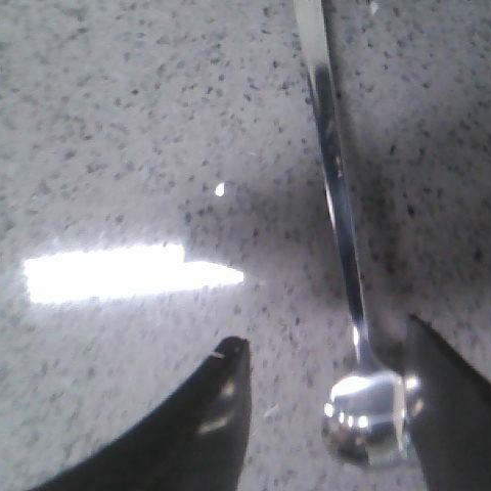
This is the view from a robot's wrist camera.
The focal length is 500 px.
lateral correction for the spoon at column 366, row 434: right
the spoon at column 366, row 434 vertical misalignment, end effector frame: 5.9 cm down
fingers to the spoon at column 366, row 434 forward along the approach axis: 4.6 cm
